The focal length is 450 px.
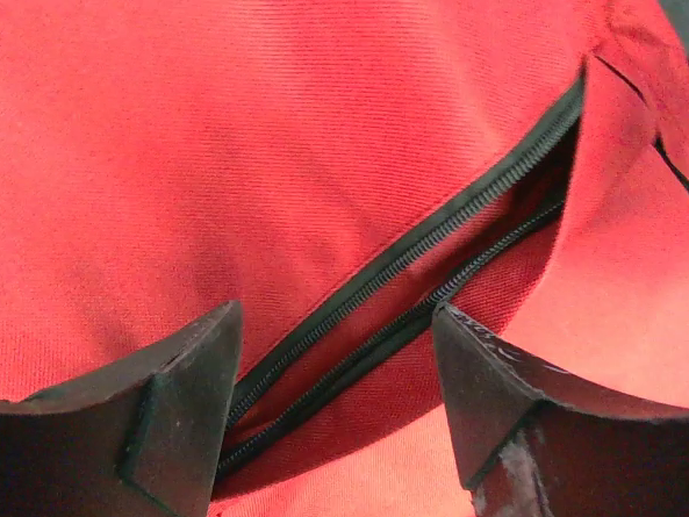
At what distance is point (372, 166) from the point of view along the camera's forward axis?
155 mm

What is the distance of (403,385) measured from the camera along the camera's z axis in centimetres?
16.8

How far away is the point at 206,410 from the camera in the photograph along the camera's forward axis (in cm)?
11.2

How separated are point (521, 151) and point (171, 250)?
0.13 metres

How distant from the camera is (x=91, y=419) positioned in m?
0.06

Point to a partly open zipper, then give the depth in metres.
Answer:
[433, 268], 0.172 metres

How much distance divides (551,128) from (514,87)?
1.9 cm

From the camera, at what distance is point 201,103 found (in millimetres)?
148

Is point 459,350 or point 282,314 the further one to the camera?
point 282,314

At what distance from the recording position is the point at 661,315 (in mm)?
200

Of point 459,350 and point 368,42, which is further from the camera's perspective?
point 368,42

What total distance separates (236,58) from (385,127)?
0.05m

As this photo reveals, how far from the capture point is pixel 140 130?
149 millimetres

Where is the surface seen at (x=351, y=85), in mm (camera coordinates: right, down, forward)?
(2, -57, 147)

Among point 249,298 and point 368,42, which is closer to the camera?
point 368,42

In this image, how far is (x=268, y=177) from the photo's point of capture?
0.15 metres

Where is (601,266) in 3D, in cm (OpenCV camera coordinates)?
(10.7, 0.3, 18.8)

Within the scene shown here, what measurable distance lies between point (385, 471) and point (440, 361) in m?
0.08
